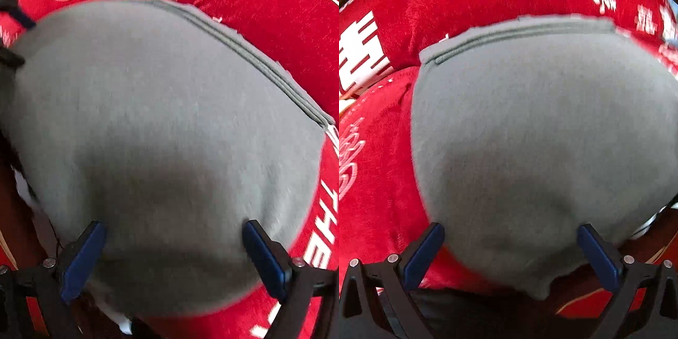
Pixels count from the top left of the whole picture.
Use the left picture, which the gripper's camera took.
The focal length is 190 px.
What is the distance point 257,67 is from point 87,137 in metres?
0.246

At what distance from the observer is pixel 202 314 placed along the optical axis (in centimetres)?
9.9

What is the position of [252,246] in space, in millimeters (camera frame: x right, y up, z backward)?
(46, -43, -93)

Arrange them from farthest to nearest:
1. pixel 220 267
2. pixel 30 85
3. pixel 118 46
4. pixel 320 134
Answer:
pixel 320 134 > pixel 118 46 > pixel 30 85 > pixel 220 267

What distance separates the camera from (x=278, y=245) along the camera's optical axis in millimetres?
79

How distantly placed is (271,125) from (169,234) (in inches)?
5.31

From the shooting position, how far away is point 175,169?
0.116 meters

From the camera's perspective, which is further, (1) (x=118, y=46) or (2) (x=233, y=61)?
(2) (x=233, y=61)

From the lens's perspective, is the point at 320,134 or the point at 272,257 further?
the point at 320,134

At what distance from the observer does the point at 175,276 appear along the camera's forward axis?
0.326ft

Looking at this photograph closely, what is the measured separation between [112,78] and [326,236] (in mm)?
242

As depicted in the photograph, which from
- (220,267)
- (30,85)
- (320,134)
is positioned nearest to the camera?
(220,267)

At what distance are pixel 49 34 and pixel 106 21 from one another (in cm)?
7.5

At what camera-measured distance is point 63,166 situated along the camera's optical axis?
113 millimetres

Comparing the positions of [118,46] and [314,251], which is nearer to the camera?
[314,251]

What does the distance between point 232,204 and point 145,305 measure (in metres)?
0.086

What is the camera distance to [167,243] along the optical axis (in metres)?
0.103

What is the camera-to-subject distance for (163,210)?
0.108 metres

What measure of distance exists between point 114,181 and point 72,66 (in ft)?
0.377

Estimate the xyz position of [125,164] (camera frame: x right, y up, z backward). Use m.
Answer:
(-0.027, 0.003, -0.114)

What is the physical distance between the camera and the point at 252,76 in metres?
0.199

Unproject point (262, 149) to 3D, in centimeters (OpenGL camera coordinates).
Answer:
(7.4, 1.6, -13.7)

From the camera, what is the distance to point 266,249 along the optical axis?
78 millimetres
